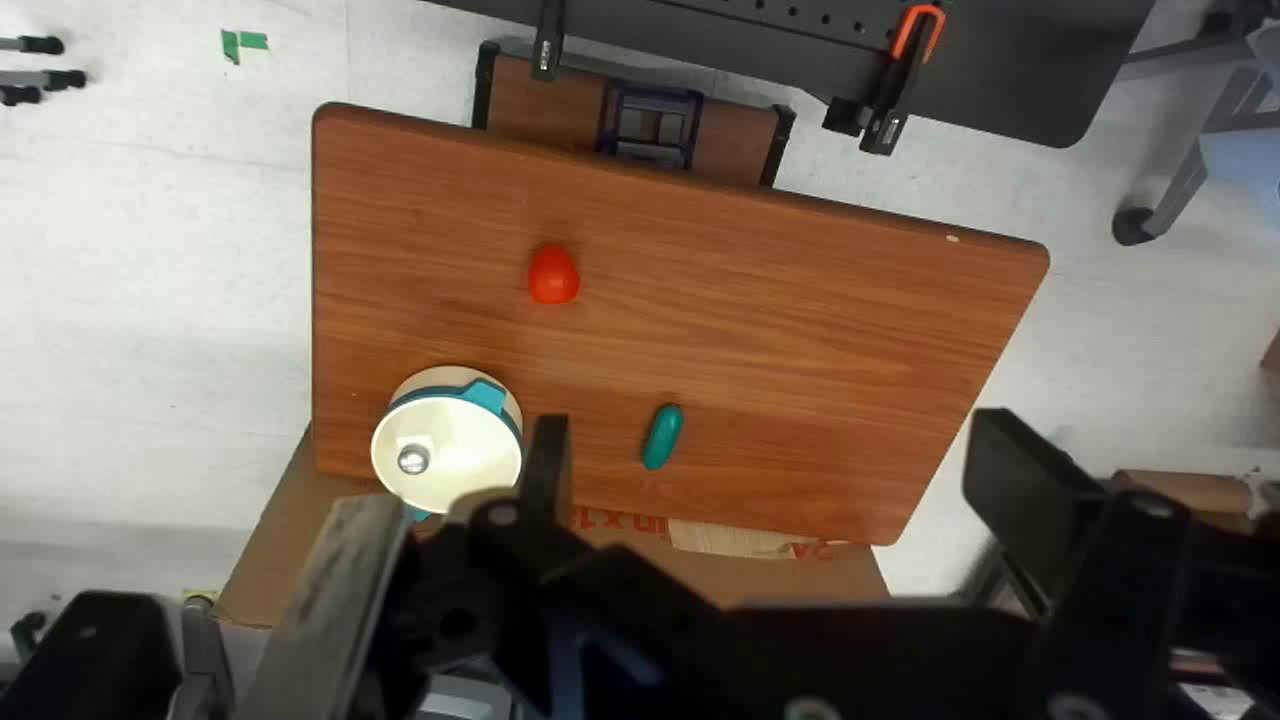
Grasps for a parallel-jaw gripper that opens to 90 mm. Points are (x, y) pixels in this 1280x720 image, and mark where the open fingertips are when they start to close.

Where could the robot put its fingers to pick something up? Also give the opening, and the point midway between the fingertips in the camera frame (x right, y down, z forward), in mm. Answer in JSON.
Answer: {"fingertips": [[639, 428], [682, 438]], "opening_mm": 42, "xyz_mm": [20, 67, 678]}

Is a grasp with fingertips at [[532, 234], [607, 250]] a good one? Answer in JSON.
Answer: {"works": false, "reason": "slips"}

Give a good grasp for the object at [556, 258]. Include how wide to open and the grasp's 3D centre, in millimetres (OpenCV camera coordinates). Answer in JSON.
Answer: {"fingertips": [[517, 263], [591, 274]], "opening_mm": 59, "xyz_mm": [-67, -73, 580]}

